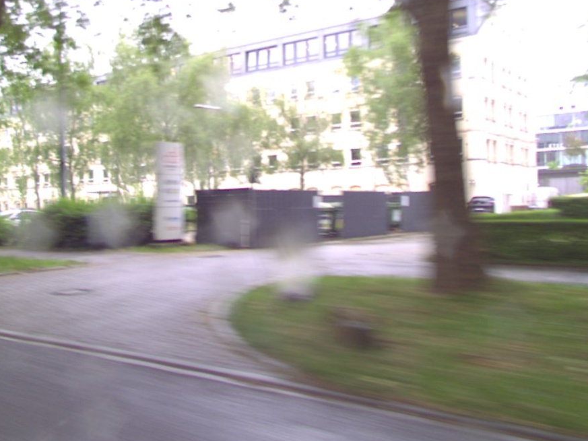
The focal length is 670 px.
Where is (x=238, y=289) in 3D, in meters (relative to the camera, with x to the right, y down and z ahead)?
(-0.85, 1.00, 9.97)

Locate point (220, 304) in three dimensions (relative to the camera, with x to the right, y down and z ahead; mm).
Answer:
(-1050, 1155, 9456)

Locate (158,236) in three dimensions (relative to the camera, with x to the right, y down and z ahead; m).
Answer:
(-4.54, 0.52, 22.09)

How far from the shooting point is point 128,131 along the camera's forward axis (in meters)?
40.1

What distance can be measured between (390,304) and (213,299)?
301 cm

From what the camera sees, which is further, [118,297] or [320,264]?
[320,264]

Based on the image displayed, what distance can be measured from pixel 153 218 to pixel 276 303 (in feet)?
45.5

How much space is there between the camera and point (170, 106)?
43654 mm

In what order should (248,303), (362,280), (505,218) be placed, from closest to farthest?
(248,303) < (362,280) < (505,218)

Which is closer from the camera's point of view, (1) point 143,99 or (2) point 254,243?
(2) point 254,243

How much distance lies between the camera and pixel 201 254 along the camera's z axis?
17.6 meters

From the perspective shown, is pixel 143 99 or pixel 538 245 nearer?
pixel 538 245

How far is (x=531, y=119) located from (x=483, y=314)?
71985mm

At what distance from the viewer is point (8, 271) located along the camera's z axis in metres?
15.1

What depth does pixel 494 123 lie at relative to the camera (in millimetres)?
64485

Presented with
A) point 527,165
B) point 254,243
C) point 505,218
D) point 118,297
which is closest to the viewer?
point 118,297

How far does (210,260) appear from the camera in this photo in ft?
52.3

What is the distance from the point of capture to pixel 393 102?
33155 millimetres

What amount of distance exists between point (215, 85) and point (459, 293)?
35.7m

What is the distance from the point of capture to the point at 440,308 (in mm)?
8248

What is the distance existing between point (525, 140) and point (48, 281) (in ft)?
221

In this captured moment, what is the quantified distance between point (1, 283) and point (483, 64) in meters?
56.9

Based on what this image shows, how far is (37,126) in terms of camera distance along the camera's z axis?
158 ft
